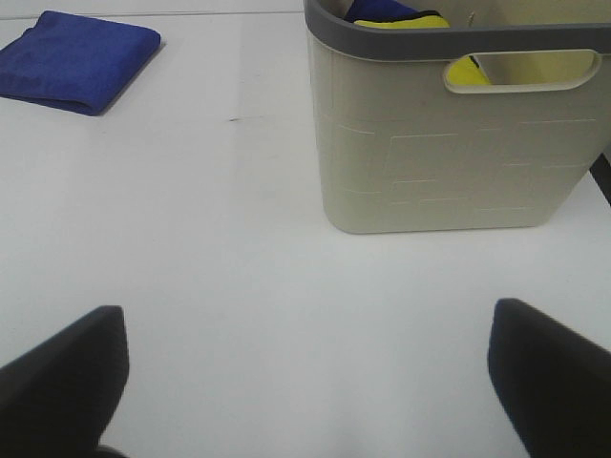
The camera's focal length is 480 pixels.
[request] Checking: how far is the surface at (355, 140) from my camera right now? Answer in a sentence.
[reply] The surface at (355, 140) lies at roughly 0.343 m from the camera.
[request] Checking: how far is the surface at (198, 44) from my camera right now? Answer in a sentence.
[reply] The surface at (198, 44) lies at roughly 0.642 m from the camera.
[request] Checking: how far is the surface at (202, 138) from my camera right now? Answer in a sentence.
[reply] The surface at (202, 138) lies at roughly 0.524 m from the camera.
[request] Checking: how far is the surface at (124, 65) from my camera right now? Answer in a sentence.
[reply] The surface at (124, 65) lies at roughly 0.577 m from the camera.
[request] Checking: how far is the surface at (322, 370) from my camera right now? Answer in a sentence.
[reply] The surface at (322, 370) lies at roughly 0.360 m from the camera.
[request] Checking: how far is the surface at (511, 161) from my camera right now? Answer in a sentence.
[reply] The surface at (511, 161) lies at roughly 0.366 m from the camera.
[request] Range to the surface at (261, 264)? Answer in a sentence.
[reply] The camera is separated from the surface at (261, 264) by 0.420 m.
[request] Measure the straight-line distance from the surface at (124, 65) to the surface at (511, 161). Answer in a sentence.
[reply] A straight line from the surface at (124, 65) to the surface at (511, 161) would be 0.451 m long.
